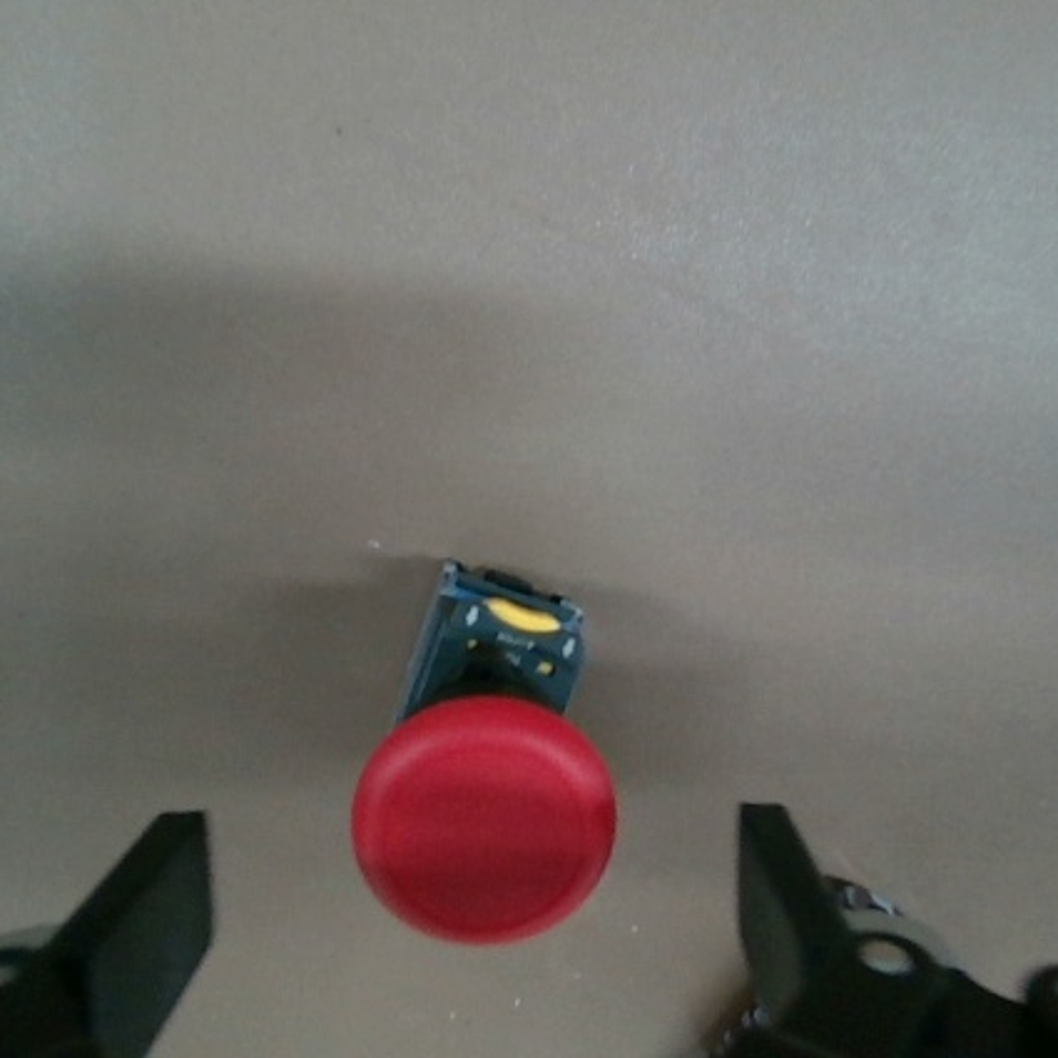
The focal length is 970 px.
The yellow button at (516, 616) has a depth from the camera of 17 centimeters.
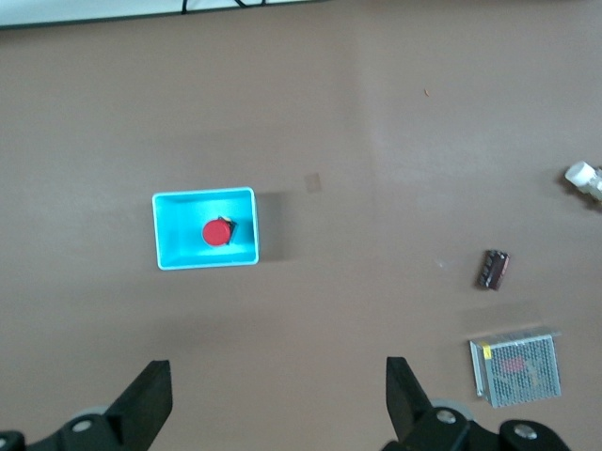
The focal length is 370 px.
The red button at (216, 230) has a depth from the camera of 51 centimeters.
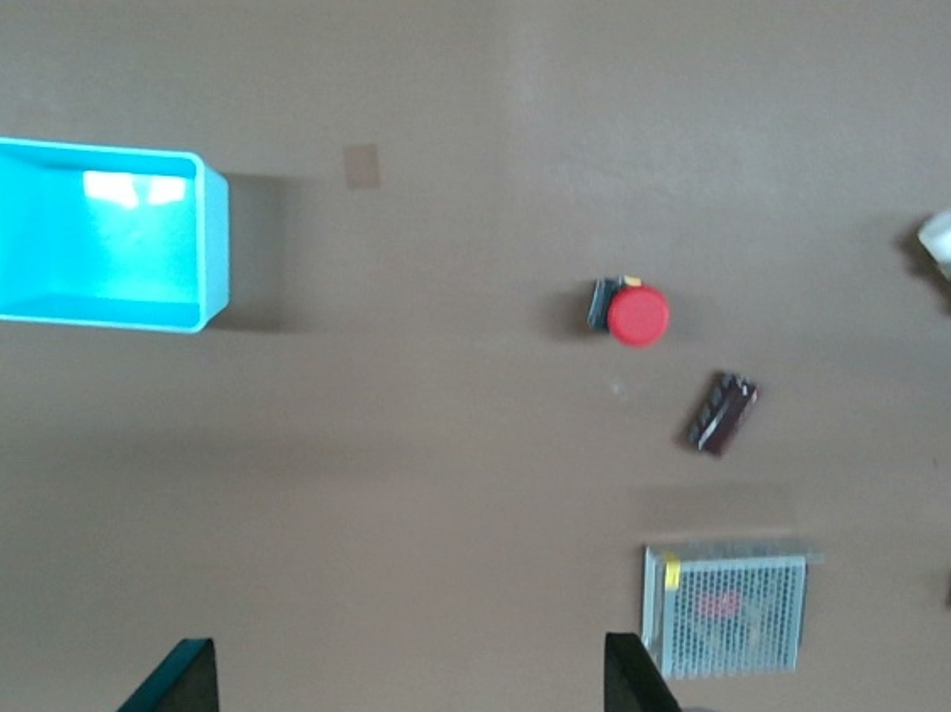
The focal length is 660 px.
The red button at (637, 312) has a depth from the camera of 41 centimeters.
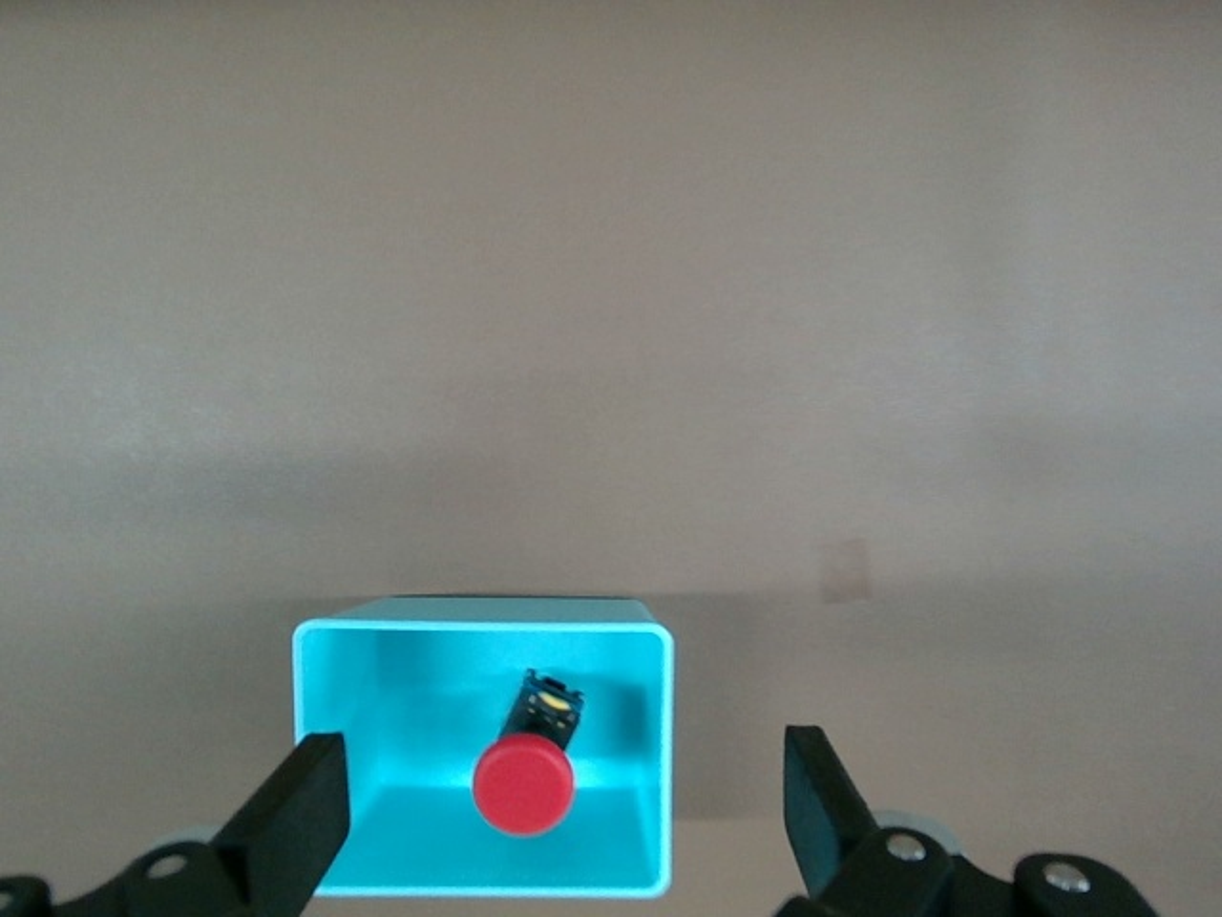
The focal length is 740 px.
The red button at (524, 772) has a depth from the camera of 27 centimeters.
